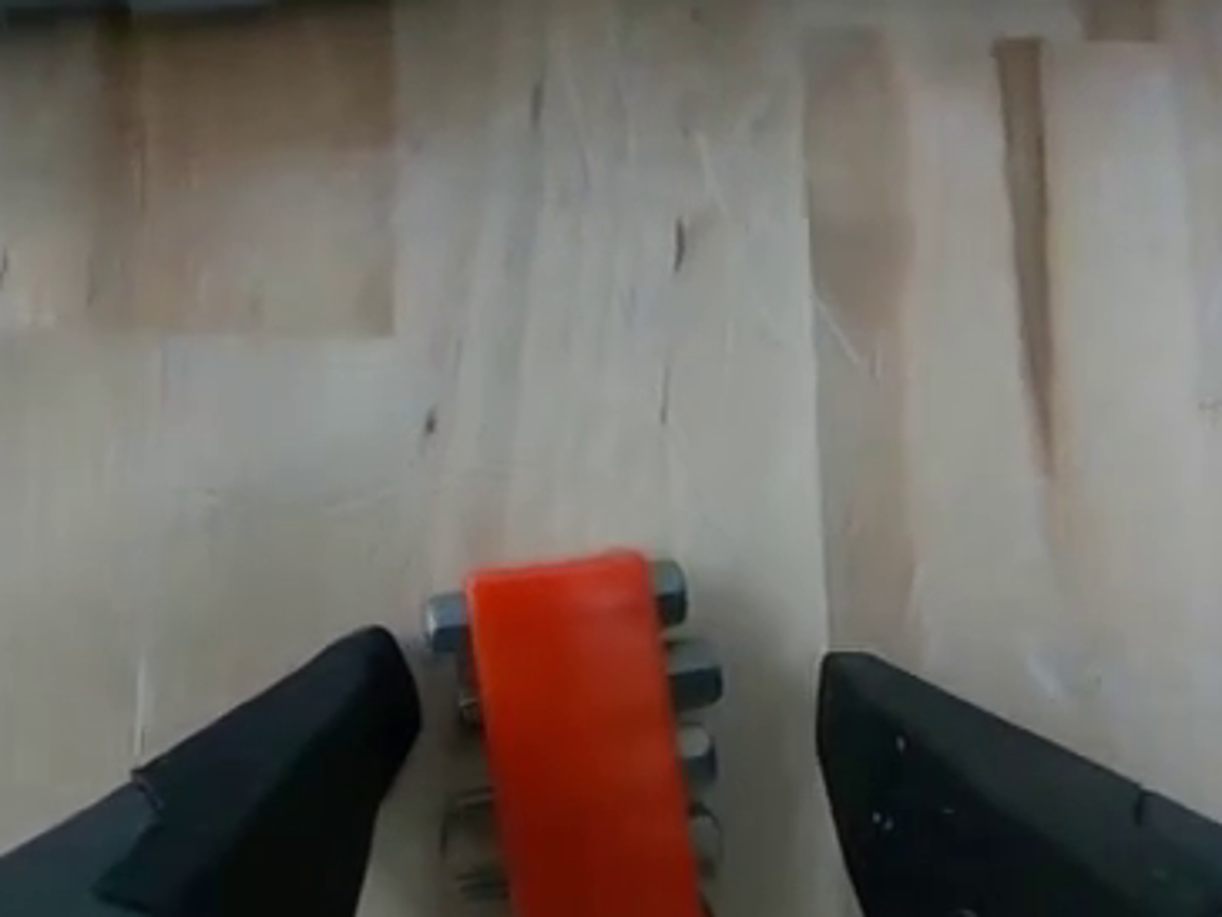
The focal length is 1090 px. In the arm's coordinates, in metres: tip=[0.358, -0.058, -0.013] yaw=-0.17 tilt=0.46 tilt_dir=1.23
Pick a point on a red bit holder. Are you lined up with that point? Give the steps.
Red bit holder: pixel (585, 821)
Going straight down, the gripper lands at: (596, 700)
Gap right in the picture ≈ -0.004 m
Gap up in the picture ≈ -0.009 m
Picture right, in the arm's axes = (cos(yaw), sin(yaw)) = (cos(-0.17), sin(-0.17)) = (0.986, -0.169)
Picture up, in the arm's axes = (-sin(yaw), cos(yaw)) = (0.169, 0.986)
Move = gap right · picture right + gap up · picture up = -0.004 · (0.986, -0.169) + (-0.009) · (0.169, 0.986) = (-0.005, -0.008) m
New position = tip + move = (0.358, -0.058) + (-0.005, -0.008) = (0.353, -0.066) m
Distance to move = √((-0.005)² + (-0.008)²) = 0.009 m
Lined up (within 0.02 m)? 0.009 < 0.02, so yes
